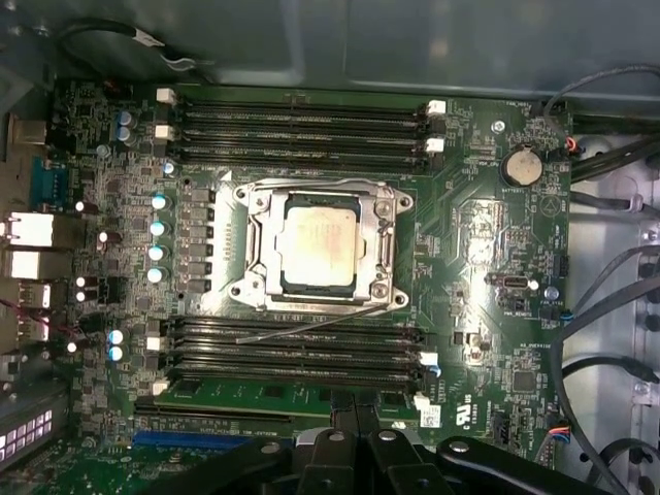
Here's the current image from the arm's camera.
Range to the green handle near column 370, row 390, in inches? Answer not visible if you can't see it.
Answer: not visible
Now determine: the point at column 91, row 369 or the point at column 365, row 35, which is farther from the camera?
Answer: The point at column 91, row 369.
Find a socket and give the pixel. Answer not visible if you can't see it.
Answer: column 384, row 211
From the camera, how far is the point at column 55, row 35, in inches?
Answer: 7.3 in.
